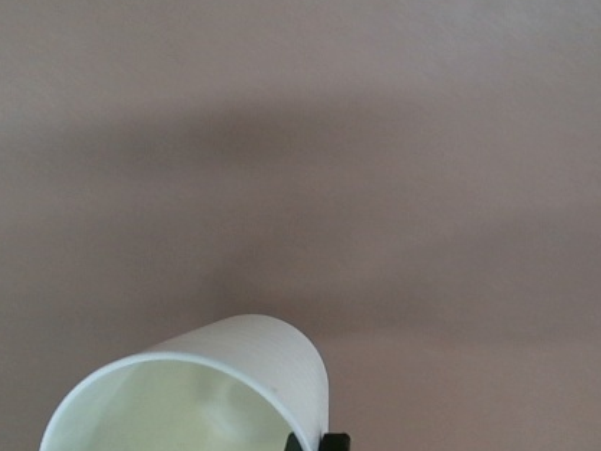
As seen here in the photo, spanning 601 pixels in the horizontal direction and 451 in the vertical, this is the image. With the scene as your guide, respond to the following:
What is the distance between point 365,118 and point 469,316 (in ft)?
0.391

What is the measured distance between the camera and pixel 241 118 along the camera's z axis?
0.282 meters

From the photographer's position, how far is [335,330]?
1.003ft

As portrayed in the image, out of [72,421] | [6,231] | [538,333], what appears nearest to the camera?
[72,421]

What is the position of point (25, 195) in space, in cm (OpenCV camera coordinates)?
(-14.3, -1.5, 30.6)

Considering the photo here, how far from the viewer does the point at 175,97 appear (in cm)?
28.3

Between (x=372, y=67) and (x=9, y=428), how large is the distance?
0.301m

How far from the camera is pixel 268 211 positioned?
29.2 cm

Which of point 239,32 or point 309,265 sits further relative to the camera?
point 309,265

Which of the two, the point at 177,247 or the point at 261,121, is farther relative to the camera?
the point at 177,247

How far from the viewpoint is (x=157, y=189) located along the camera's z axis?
0.972ft

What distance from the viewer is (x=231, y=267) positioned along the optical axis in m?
0.303

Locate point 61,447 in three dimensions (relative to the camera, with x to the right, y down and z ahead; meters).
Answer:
(-0.063, 0.059, 0.150)

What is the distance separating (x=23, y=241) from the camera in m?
0.313

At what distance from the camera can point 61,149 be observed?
0.974 feet

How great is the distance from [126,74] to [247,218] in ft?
0.296

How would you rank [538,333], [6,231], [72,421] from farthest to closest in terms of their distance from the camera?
[6,231] → [538,333] → [72,421]

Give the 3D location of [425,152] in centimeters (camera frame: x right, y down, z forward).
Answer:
(6.2, -3.6, 27.5)

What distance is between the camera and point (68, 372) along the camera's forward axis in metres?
0.332

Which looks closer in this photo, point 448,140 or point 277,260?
point 448,140

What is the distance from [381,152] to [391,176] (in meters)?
0.013

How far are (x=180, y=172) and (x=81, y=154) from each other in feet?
0.167

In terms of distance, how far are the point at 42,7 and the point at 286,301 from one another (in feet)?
0.604
